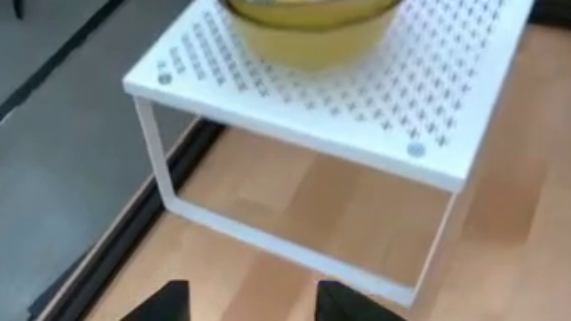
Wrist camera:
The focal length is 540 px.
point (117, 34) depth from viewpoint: 224.8 cm
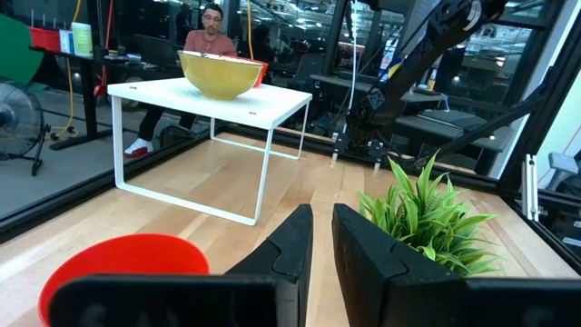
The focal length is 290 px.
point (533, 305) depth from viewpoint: 3.5 cm
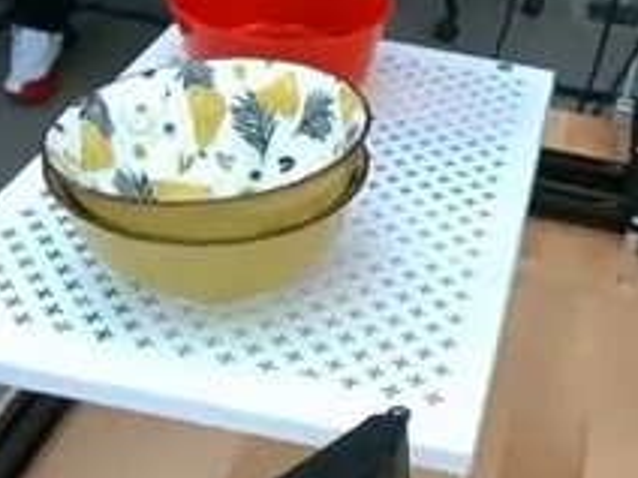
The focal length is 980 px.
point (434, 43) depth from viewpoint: 296.1 cm
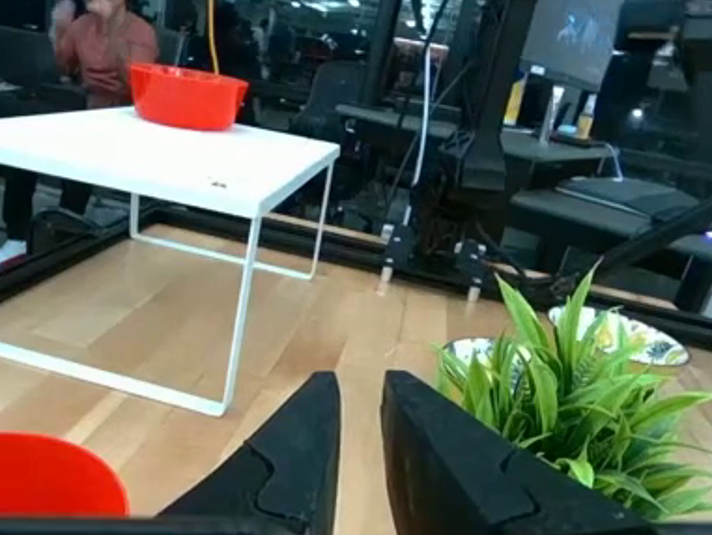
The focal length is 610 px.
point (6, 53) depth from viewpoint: 243.5 cm
